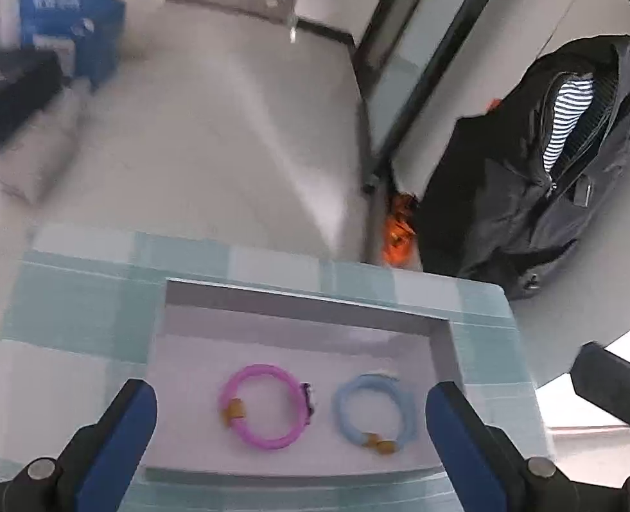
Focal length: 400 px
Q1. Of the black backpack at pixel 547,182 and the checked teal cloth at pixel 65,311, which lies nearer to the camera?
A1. the checked teal cloth

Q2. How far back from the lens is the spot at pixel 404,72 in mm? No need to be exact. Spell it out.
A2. one thousand one hundred forty-seven millimetres

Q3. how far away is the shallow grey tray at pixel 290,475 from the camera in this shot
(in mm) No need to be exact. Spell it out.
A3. one hundred fifty-two millimetres

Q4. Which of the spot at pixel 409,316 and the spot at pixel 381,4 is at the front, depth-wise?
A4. the spot at pixel 409,316

